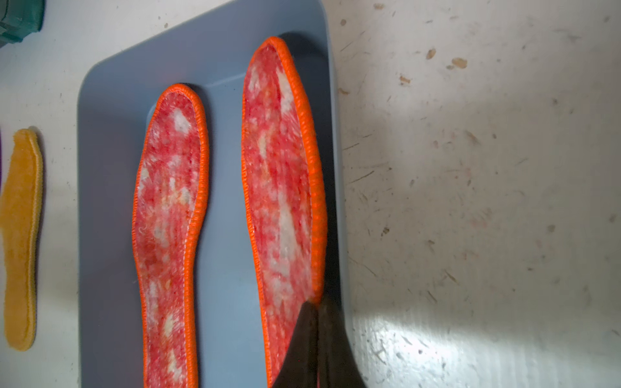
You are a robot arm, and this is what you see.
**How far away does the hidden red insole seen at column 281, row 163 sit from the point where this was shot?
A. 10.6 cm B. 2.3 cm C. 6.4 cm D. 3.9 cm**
A

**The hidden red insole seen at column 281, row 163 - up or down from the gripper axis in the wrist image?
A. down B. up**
B

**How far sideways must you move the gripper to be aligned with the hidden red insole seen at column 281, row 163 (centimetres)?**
Left 1.7 cm

